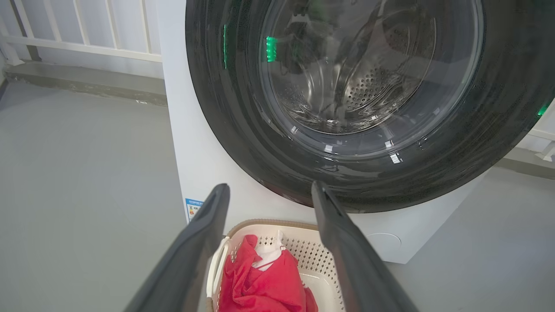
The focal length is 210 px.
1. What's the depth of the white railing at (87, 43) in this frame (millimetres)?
~992 millimeters
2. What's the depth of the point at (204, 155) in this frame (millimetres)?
~400 millimeters
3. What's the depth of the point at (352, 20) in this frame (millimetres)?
~290 millimeters
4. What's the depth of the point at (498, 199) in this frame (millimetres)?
~824 millimeters
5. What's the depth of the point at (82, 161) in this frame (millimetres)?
~710 millimeters
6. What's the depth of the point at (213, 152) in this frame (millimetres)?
~392 millimeters
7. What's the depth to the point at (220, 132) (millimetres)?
~341 millimeters
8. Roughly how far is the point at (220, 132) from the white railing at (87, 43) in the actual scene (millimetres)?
~1156 millimeters
